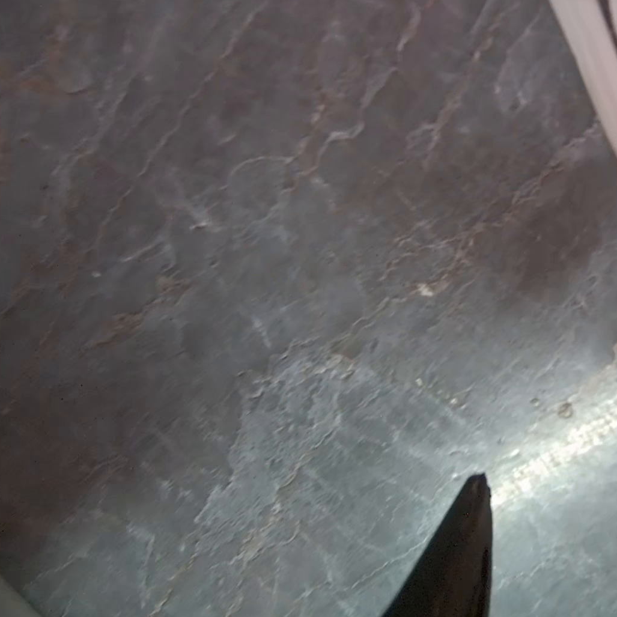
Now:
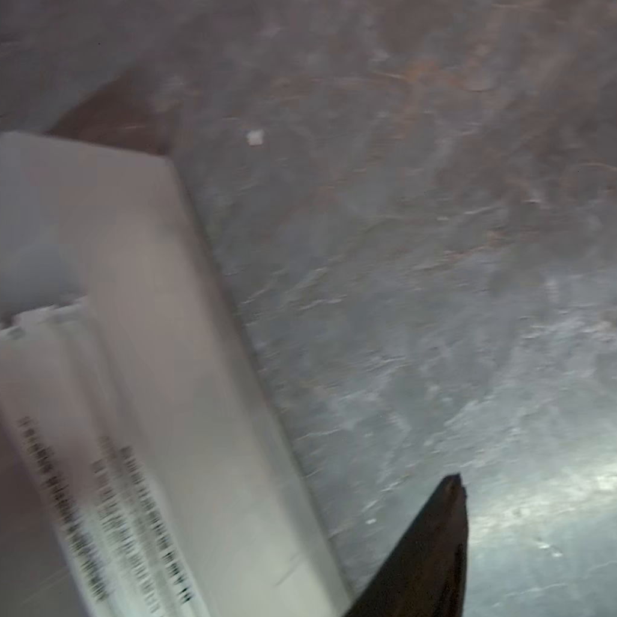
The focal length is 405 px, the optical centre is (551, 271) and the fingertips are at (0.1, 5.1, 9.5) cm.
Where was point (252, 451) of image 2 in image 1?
out of view
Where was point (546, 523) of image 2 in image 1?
[346, 599]
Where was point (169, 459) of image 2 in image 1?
out of view
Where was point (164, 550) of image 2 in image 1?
out of view
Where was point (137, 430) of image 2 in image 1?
out of view
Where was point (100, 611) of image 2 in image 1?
out of view
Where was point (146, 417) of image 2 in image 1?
out of view
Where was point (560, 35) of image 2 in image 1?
out of view
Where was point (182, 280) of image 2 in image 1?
out of view
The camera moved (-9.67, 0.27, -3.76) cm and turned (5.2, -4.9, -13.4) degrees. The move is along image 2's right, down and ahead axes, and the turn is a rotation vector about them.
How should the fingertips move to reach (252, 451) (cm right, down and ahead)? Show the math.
In image 1: out of view, so can't triangulate
Depth ≈ 21.2 cm
Right of the camera ≈ -15.7 cm
Down from the camera ≈ 8.8 cm
From the fingertips = (right, down, depth) − fingertips = (-15.7, 8.8, 21.2) − (0.1, 5.1, 9.5) = (-15.8, 3.7, 11.7) cm
Between the fingers? no
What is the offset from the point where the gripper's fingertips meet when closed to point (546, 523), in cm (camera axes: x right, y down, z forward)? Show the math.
In image 1: (346, 599)
Lens distortion: small
Without the rotation = (346, 599) rotated by (-5.2, 4.9, 13.4) degrees = (299, 590)
Shift in x = 299 − 546 = -247 px
Pixels from centre = 299 − 551 = -252 px
Depth = (focal length × move right − pixels from centre × move ahead) ÷ shift = (405 × (-9.67) − (-252) × (-3.76)) ÷ (-247) = (-3916.35 − 947.52) ÷ (-247) = -4863.87 ÷ (-247) = 19.7 cm
Right of the camera ≈ -0.2 cm
Down from the camera ≈ 11.4 cm
From the fingertips = (right, down, depth) − fingertips = (-0.2, 11.4, 19.7) − (0.1, 5.1, 9.5) = (-0.3, 6.3, 10.2) cm
Between the fingers? no
